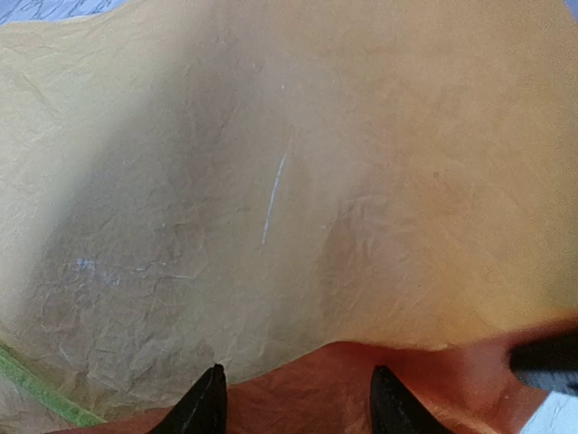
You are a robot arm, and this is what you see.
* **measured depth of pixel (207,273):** 0.114 meters
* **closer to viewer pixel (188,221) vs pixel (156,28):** pixel (188,221)
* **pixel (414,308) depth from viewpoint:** 0.111 meters
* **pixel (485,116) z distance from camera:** 0.144 meters
